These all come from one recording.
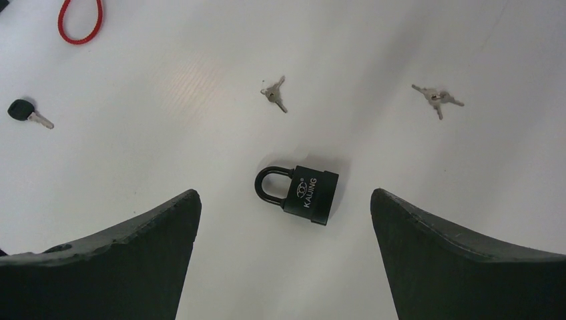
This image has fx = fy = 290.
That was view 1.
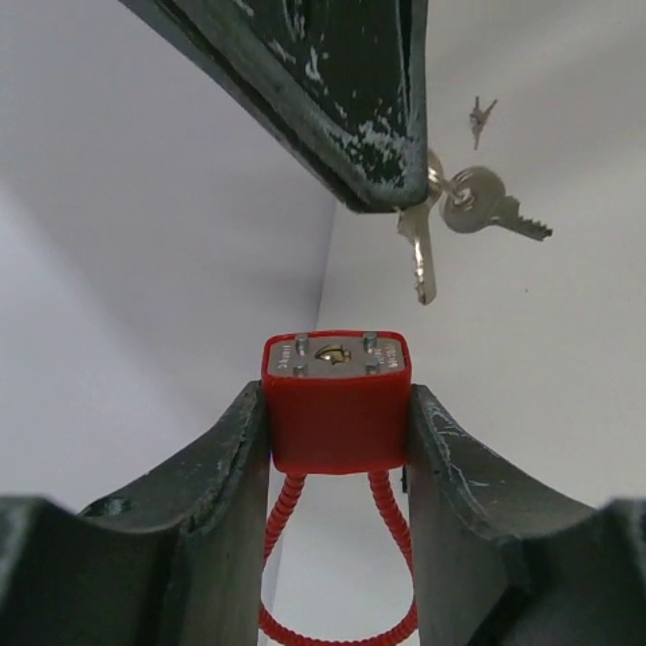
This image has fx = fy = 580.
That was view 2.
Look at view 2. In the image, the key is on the right.
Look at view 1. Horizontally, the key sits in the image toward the left.
